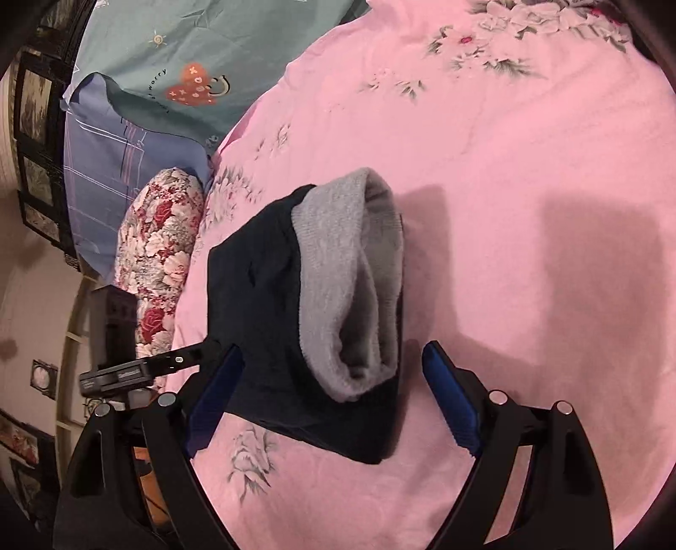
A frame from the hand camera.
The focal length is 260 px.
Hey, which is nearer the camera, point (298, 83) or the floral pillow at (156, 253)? point (298, 83)
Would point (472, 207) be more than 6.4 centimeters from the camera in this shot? yep
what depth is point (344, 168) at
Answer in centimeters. 24.3 centimeters
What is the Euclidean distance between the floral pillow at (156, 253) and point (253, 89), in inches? 18.1 inches
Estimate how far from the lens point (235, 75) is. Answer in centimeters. 43.0 centimeters
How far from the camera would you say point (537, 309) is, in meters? 0.092 meters
